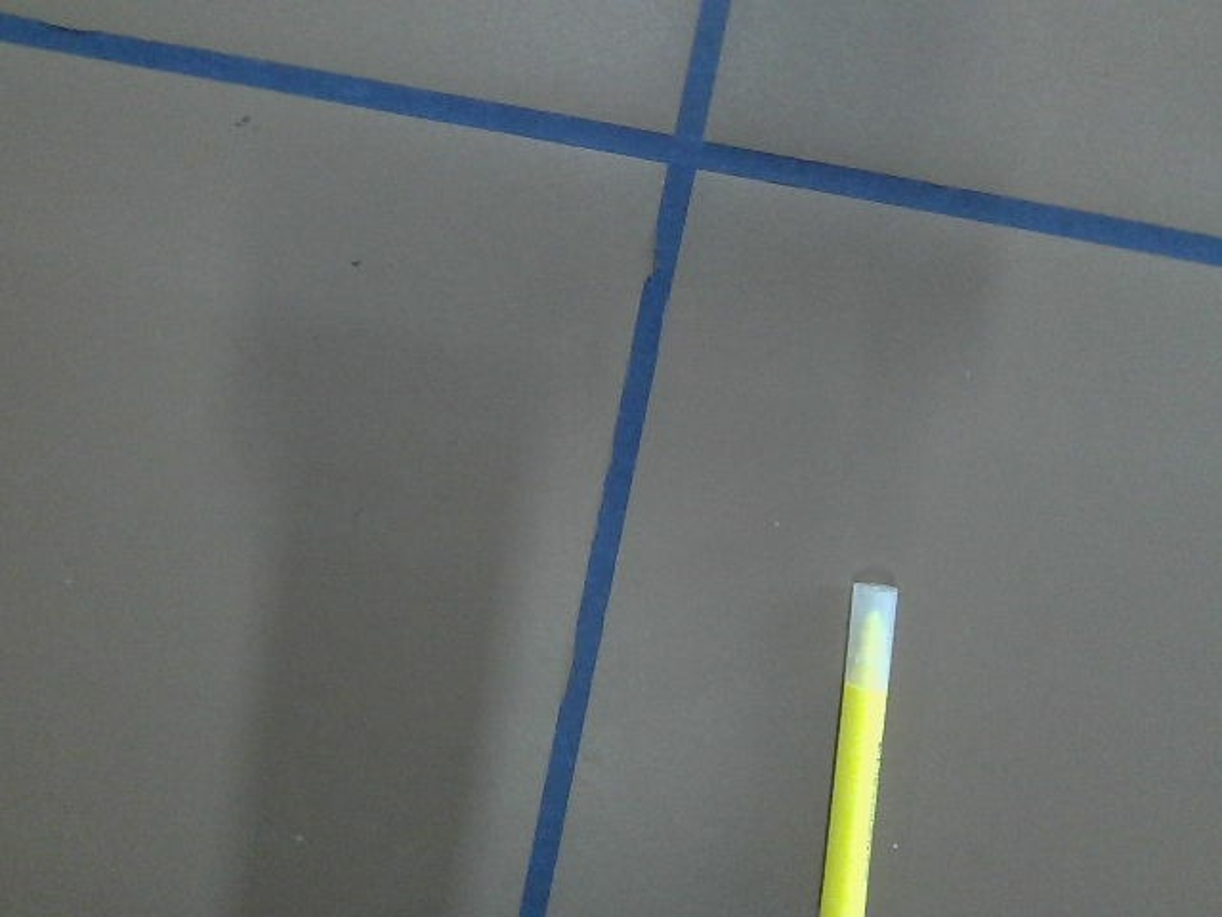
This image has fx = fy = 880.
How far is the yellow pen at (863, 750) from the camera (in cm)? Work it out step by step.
True span: about 1.7 cm
Endpoints: (836, 748), (882, 753)
Span in the image = sqrt((882 - 836)^2 + (753 - 748)^2) = 46 px
Distance from the camera = focal length * true span / span in the image = 880 * 1.7 / 46 = 32.5 cm
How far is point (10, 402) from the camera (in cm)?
32.8
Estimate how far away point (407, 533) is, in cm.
32.7
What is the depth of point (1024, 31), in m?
0.308
